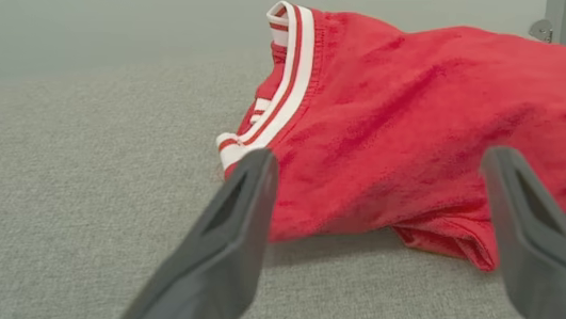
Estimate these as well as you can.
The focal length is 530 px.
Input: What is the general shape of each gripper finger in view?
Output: Long with a rounded tip
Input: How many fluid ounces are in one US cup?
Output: 8 fluid ounces
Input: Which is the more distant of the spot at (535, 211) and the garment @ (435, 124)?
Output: The garment @ (435, 124)
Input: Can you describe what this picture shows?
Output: A red garment with a white striped band lies on a grey fabric surface, with two dark gripper fingers in the foreground.
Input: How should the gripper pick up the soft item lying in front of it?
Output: Pinch a fold and lift gently
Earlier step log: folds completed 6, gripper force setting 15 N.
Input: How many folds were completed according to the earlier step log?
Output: The log says 6 folds were completed.
